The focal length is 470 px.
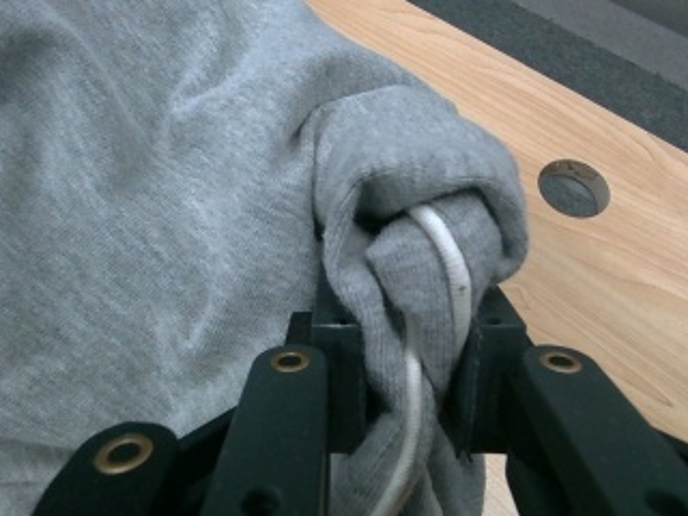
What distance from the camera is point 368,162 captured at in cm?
7.7

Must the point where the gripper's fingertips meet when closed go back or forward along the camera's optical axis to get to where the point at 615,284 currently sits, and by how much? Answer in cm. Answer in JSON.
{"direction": "forward", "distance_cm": 17.5}

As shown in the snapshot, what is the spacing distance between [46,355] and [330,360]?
0.06 meters

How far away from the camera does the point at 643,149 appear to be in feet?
1.10

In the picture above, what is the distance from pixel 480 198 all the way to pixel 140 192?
7.9 centimetres

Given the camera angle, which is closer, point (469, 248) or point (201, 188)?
point (469, 248)

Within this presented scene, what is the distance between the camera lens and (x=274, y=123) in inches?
4.05

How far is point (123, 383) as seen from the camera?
0.10m

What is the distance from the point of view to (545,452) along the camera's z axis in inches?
2.31

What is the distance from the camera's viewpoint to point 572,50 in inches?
48.99

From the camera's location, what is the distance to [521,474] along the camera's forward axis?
0.219 feet

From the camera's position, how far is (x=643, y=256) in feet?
0.97

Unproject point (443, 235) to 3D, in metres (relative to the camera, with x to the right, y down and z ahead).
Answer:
(0.016, -0.004, 0.075)

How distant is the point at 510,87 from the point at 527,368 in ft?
1.15

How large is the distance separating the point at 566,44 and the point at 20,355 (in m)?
1.47

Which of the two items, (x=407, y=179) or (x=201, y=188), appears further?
(x=201, y=188)

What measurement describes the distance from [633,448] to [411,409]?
3.4 cm

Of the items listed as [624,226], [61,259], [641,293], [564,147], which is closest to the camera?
[61,259]

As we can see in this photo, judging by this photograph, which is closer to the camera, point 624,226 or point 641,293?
point 641,293

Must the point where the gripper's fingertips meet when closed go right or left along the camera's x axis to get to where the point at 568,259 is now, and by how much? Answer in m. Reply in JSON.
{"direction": "right", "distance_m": 0.133}

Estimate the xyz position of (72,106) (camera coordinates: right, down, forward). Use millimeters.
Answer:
(-59, -33, 103)

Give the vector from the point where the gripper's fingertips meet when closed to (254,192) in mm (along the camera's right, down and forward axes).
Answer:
(-31, -21, -11)

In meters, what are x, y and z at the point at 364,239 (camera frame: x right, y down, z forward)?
(0.004, -0.003, 0.083)

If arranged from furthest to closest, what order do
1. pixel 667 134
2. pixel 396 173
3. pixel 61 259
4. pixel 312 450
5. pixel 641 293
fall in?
1. pixel 667 134
2. pixel 641 293
3. pixel 61 259
4. pixel 396 173
5. pixel 312 450

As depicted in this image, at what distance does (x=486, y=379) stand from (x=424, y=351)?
1.1cm

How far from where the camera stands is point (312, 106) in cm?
10.8

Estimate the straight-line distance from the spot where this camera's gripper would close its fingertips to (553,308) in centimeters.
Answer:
20.5
